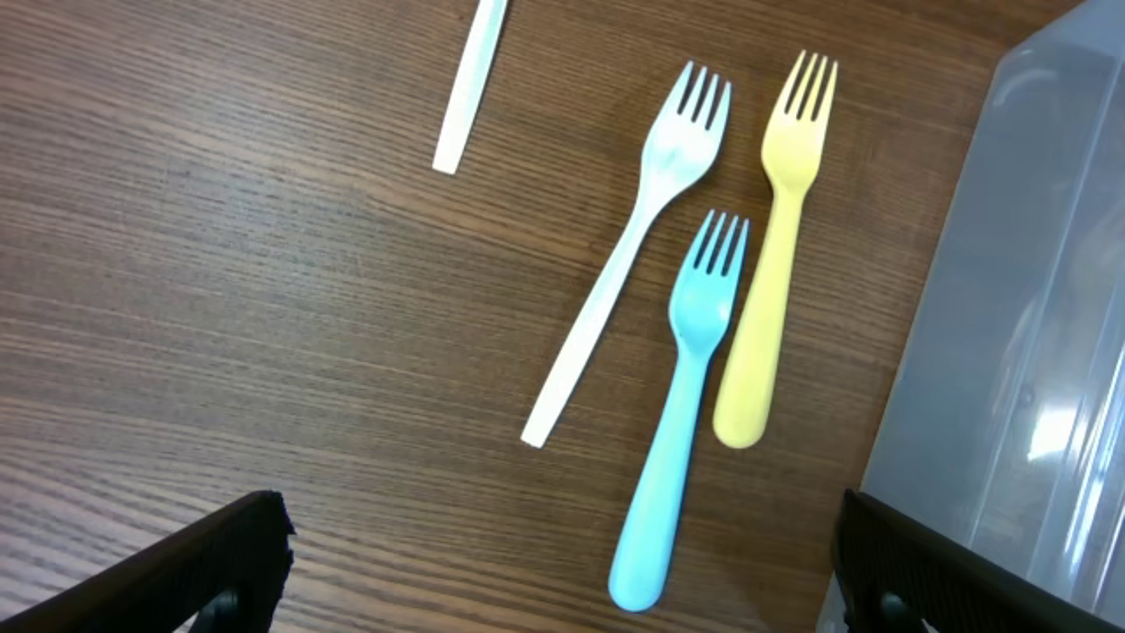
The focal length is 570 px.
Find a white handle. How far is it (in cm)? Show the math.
Pixel: (591, 319)
Opposite edges: (529, 443), (645, 212)
Size in pixels = √((645 - 529)² + (443 - 212)²) = 258 px
Actual size ≈ 10.2 cm
Distance from the camera = focal length × actual size / size in pixels = 570 × 10.2 / 258 = 22.5 cm
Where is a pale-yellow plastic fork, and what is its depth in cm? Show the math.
Pixel: (798, 122)
Opposite edges: (732, 447), (811, 54)
Size in pixels = √((811 - 732)² + (447 - 54)²) = 401 px
Actual size ≈ 16.7 cm
Distance from the camera = focal length × actual size / size in pixels = 570 × 16.7 / 401 = 23.7 cm
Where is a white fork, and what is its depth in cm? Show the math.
Pixel: (686, 134)
Opposite edges: (533, 443), (717, 75)
Size in pixels = √((717 - 533)² + (443 - 75)²) = 411 px
Actual size ≈ 16.6 cm
Distance from the camera = focal length × actual size / size in pixels = 570 × 16.6 / 411 = 23.0 cm
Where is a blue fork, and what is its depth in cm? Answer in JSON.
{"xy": [705, 289], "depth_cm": 22.8}
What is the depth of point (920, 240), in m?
0.245
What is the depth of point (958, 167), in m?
0.248
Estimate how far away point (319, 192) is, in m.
0.216
